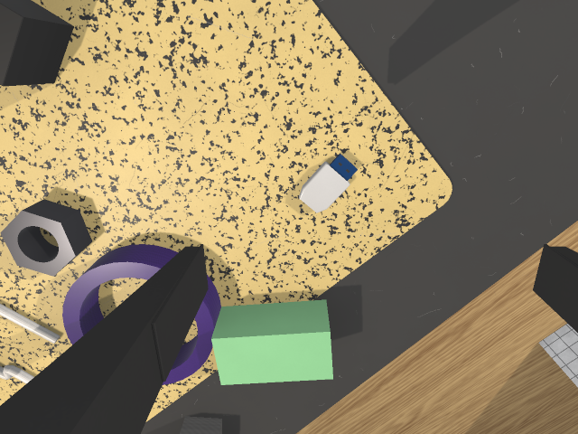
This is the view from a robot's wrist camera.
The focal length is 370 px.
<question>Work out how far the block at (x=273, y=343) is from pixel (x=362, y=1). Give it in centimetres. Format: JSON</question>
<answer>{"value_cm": 19.8}</answer>
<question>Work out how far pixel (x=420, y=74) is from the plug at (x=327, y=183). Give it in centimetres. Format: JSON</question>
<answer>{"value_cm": 7.8}</answer>
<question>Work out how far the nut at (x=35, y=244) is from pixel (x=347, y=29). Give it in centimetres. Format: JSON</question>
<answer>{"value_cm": 22.7}</answer>
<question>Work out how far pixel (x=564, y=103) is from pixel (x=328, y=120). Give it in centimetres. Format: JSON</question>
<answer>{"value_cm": 13.2}</answer>
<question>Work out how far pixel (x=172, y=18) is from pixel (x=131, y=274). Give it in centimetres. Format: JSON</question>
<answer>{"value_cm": 14.5}</answer>
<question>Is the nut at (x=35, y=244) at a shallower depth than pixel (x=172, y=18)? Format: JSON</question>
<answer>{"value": false}</answer>
